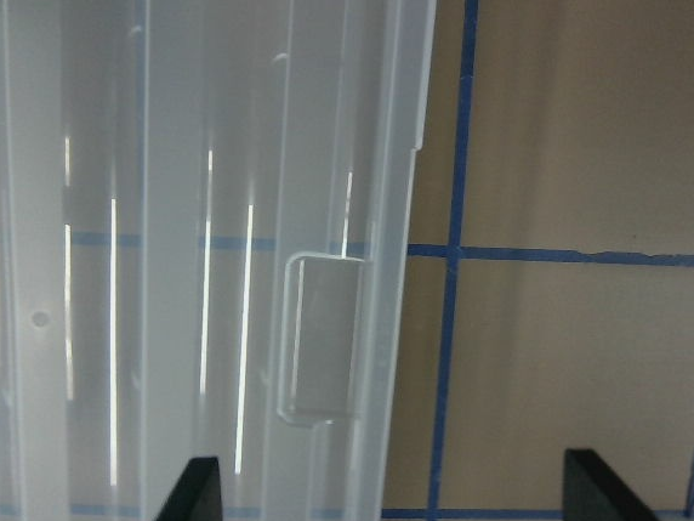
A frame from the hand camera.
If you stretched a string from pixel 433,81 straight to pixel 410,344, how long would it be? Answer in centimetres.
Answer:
Just about 21 centimetres.
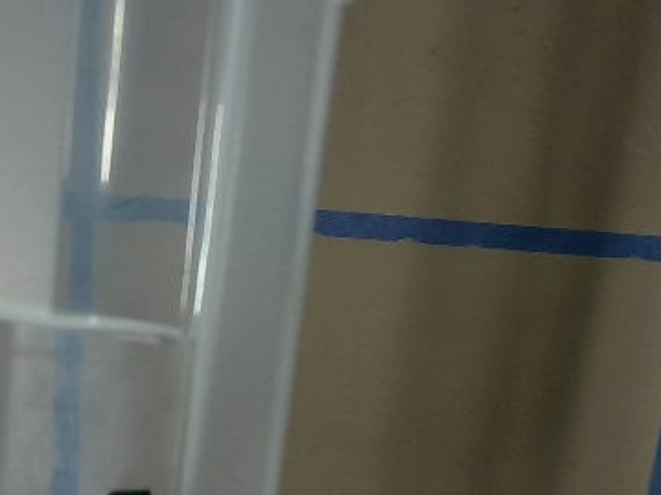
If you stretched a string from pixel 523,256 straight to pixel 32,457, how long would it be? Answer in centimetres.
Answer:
Just about 20 centimetres.
